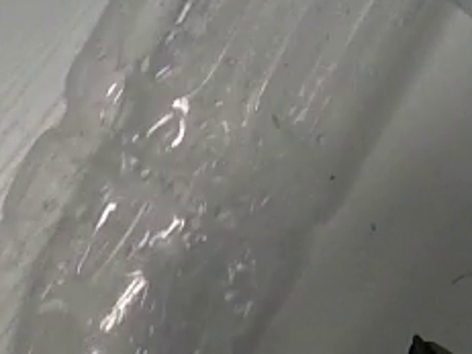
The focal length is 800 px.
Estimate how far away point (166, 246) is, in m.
0.223
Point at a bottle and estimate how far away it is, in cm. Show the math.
Location: (225, 97)
Edges: (60, 120), (306, 245)
Size in the image = sqrt((306 - 60)**2 + (245 - 120)**2) = 276 px
Physical size ~ 7.6 cm
Depth = focal length * physical size / size in the image = 800 * 7.6 / 276 = 22.0 cm
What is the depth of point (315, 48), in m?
0.214
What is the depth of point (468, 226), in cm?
21.8
